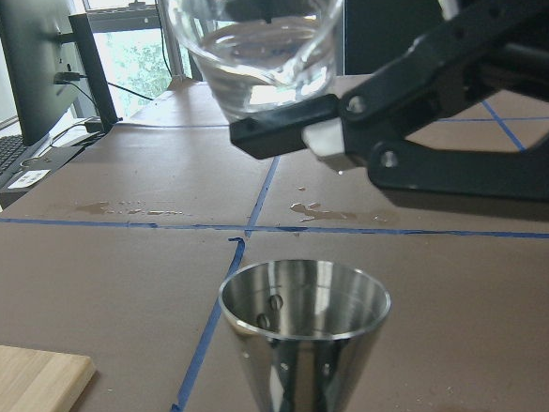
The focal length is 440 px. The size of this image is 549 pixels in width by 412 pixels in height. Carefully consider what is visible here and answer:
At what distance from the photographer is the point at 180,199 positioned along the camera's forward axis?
0.655 m

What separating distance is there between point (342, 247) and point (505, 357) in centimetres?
20.6

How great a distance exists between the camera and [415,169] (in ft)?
0.370

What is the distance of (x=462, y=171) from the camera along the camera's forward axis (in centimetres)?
10.8

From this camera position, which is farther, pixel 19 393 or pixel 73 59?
pixel 73 59

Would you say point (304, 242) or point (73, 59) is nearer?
point (304, 242)

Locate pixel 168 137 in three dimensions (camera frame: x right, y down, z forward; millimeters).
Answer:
(-220, -142, 904)

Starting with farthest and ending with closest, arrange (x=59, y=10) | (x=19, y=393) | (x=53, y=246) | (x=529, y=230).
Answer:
(x=59, y=10), (x=53, y=246), (x=529, y=230), (x=19, y=393)

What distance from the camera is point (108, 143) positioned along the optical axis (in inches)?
35.61

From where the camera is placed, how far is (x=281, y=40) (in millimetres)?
131

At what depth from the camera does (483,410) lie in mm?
320

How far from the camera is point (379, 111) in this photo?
0.119 meters

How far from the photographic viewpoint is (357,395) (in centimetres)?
34.1

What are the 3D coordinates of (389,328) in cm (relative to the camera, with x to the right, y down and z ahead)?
(10.6, 11.2, 39.9)

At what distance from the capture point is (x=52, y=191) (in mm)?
713

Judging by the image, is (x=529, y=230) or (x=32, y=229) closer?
(x=529, y=230)

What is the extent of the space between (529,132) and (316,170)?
0.390 meters

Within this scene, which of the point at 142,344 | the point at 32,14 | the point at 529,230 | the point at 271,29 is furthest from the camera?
the point at 32,14

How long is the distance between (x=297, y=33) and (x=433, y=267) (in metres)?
0.395

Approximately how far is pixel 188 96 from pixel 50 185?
1.733ft

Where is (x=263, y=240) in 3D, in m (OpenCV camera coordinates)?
(-0.014, 0.043, 0.541)

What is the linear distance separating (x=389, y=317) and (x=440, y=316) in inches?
1.81

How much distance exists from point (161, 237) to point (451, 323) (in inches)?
14.06
